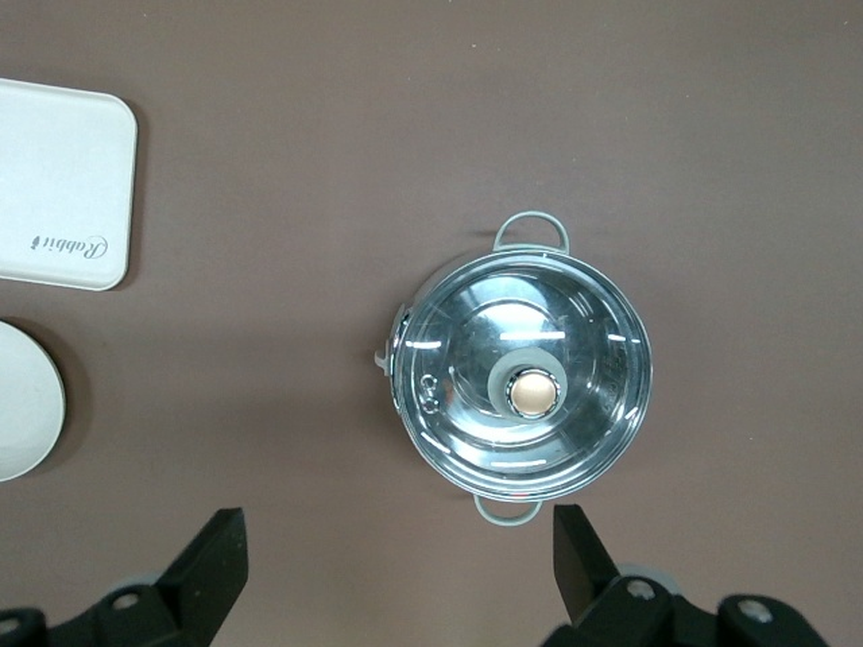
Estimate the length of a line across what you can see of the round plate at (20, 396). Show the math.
Physical size ≈ 15.4 cm
Edge pixels: (33, 339), (33, 468)
Size in pixels = 468 - 339 = 129 px
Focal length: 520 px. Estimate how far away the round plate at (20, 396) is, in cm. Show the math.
Distance = focal length * physical size / size in pixels = 520 * 15.4 / 129 = 62.1 cm
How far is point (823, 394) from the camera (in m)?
0.617
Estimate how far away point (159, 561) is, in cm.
64.0
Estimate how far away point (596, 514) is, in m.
0.634
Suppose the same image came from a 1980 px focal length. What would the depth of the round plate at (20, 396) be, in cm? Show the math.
Distance = focal length * physical size / size in pixels = 1980 * 15.4 / 129 = 236.4 cm
